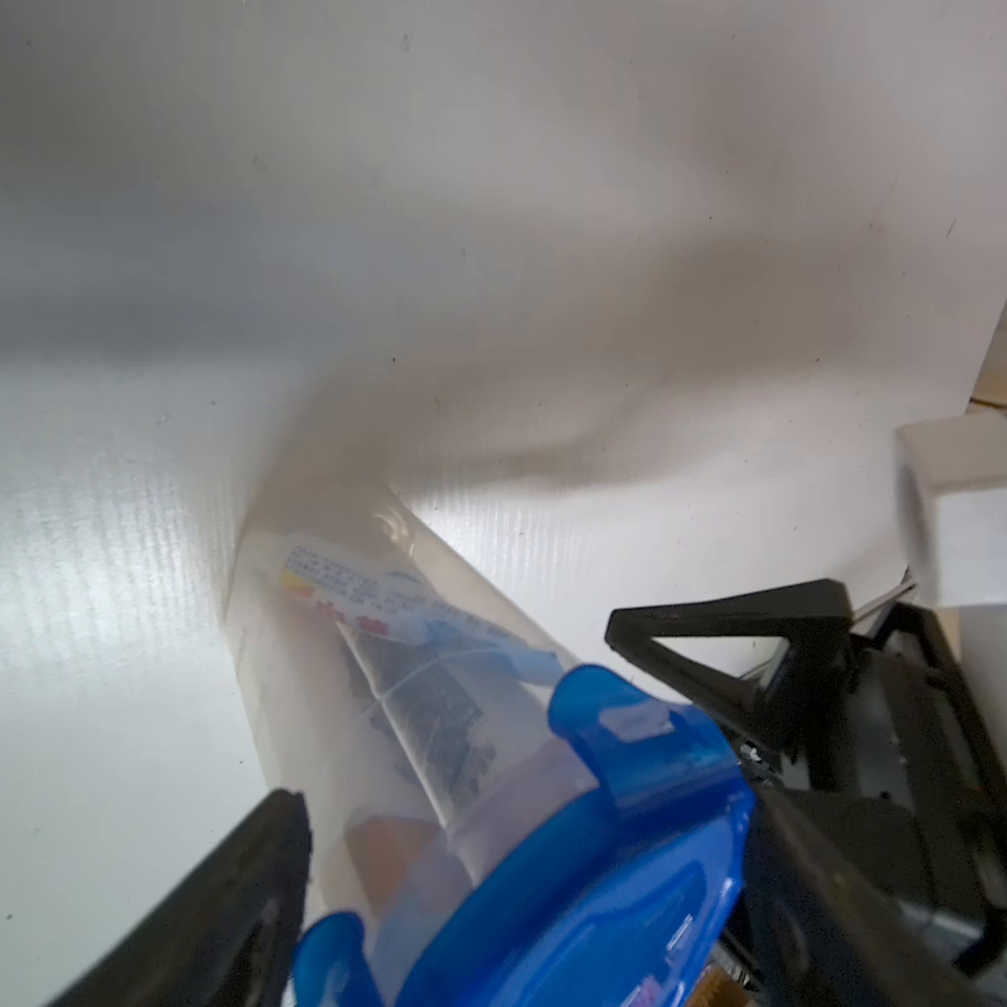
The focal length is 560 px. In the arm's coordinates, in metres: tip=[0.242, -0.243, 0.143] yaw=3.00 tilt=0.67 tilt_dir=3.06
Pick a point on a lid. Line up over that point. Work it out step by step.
Lid: pixel (593, 917)
Going straight down, the gripper lands at: (527, 820)
Error right in the picture ≈ -0.008 m (measured in the arm's xy plane; from this camera angle, the point appears right of the landing spot)
Error up in the picture ≈ 0.012 m (measured in the arm's xy plane; from this camera angle, the point appears below the landing spot)
Picture right, in the arm's axes = (cos(yaw), sin(yaw)) = (cos(3.00), sin(3.00)) = (-0.990, 0.141)
Picture up, in the arm's axes = (-sin(yaw), cos(yaw)) = (-0.141, -0.990)
Move = error right · picture right + error up · picture up = -0.008 · (-0.990, 0.141) + 0.012 · (-0.141, -0.990) = (0.006, -0.013) m
Goal = tip + move = (0.242, -0.243) + (0.006, -0.013) = (0.248, -0.256) m
Distance to move = √(0.006² + (-0.013)²) = 0.014 m
Already lined up (within 0.02 m)? 0.014 < 0.02, so yes
